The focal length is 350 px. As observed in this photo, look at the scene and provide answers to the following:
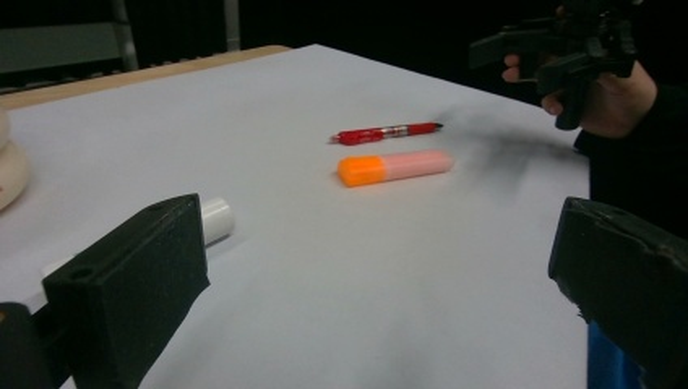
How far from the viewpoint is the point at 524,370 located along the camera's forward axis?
0.18 metres

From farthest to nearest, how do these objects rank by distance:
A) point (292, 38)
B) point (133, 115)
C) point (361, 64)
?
point (292, 38), point (361, 64), point (133, 115)

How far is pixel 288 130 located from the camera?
376 millimetres

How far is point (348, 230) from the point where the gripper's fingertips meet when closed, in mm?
143

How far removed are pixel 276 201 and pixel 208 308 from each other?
4.05 inches

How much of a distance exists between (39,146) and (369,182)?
0.28 m

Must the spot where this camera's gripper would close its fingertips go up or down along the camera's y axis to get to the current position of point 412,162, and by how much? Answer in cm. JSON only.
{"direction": "up", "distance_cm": 3.7}

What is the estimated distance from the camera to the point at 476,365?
0.18 metres

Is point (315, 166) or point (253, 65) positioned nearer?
point (315, 166)

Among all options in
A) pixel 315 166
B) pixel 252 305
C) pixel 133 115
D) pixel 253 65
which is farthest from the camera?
pixel 253 65

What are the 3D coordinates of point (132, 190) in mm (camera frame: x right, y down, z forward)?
(-157, -3, 260)

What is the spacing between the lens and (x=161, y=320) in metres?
0.07

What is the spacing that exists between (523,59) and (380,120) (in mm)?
165

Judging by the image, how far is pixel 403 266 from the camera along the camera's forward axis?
0.23 m

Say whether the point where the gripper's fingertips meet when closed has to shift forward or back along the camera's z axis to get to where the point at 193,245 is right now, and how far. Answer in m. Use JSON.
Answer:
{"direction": "back", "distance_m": 0.031}

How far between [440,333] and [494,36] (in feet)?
1.04

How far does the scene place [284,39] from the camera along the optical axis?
1.48 metres

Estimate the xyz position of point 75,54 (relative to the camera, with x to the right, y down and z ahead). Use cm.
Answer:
(-113.2, -59.4, 147.4)

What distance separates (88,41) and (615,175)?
188.4 cm

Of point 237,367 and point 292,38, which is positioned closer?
point 237,367

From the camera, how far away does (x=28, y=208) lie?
0.760ft

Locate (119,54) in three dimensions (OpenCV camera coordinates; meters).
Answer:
(-1.029, -0.646, 1.601)

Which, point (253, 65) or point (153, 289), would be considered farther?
point (253, 65)

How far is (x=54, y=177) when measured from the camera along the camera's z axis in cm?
26.1

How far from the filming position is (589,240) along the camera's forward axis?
76 mm

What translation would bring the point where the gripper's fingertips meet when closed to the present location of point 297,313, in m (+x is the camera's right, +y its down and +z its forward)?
(-0.035, 0.058, 0.079)

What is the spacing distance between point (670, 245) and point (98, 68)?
7.940 feet
